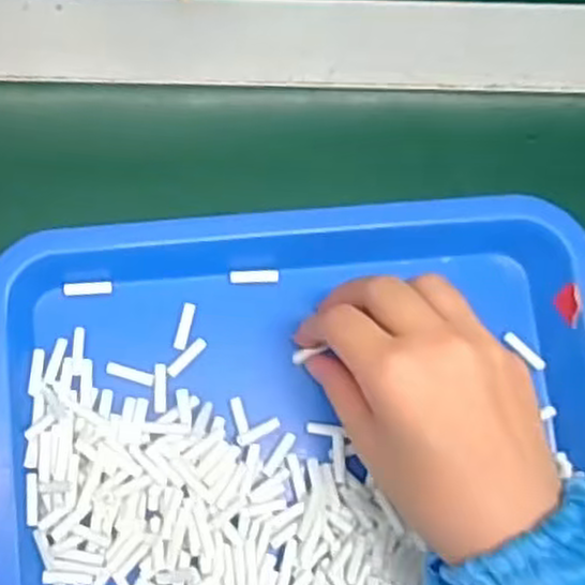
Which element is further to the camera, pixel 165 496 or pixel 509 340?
pixel 509 340

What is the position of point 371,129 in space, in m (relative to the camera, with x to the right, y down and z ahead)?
(0.038, -0.083, 0.429)

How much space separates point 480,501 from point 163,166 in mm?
222

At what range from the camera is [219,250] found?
1.299 feet

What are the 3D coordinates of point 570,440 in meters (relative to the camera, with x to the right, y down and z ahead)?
(0.127, 0.071, 0.403)

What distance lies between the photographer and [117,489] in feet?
1.136

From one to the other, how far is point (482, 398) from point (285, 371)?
10.1 centimetres

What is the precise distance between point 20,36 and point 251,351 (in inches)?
7.93

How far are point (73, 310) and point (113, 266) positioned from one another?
1.17 inches

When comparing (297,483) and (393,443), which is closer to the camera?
(393,443)

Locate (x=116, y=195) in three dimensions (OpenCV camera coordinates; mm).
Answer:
(-91, -50, 405)

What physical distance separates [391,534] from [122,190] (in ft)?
0.698

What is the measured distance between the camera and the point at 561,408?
1.337ft

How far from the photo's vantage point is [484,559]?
11.94 inches

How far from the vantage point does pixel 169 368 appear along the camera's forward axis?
1.224 ft

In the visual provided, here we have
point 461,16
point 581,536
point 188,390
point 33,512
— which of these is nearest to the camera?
point 581,536

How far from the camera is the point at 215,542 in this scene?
348 millimetres

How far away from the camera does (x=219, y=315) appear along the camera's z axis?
38.5cm

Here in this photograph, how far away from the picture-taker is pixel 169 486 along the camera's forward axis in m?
0.354

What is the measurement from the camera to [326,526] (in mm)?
365

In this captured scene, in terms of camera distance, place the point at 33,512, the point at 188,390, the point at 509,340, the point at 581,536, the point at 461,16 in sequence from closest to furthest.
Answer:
the point at 581,536 < the point at 33,512 < the point at 188,390 < the point at 509,340 < the point at 461,16

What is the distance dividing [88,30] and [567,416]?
305 millimetres

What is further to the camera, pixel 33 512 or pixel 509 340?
pixel 509 340
